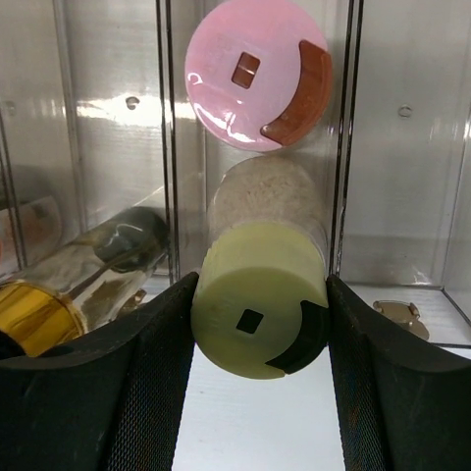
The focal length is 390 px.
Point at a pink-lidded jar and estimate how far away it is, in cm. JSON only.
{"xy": [259, 61], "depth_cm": 11.7}
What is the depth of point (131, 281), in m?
0.194
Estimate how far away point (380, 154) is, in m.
0.229
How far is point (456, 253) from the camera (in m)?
0.244
